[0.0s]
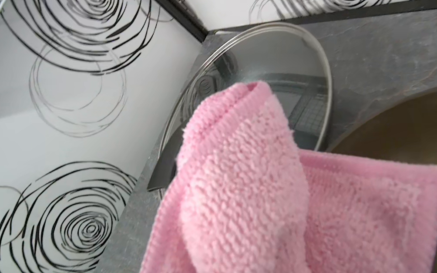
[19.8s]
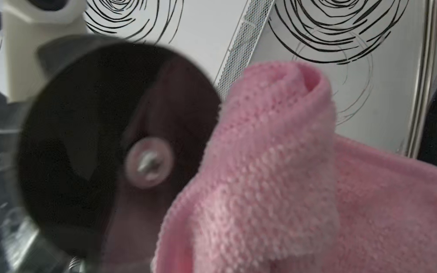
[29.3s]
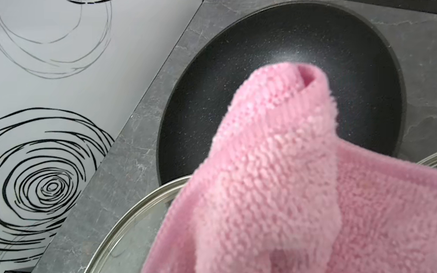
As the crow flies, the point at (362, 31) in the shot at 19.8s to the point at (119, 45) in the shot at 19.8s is 66.7 centimeters.
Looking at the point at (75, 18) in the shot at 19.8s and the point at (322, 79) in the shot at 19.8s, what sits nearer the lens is the point at (322, 79) in the shot at 19.8s.
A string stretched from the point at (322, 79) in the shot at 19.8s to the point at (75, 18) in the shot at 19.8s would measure 14.0 centimeters.
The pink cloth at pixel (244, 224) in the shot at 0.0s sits 7.8 centimeters from the camera.
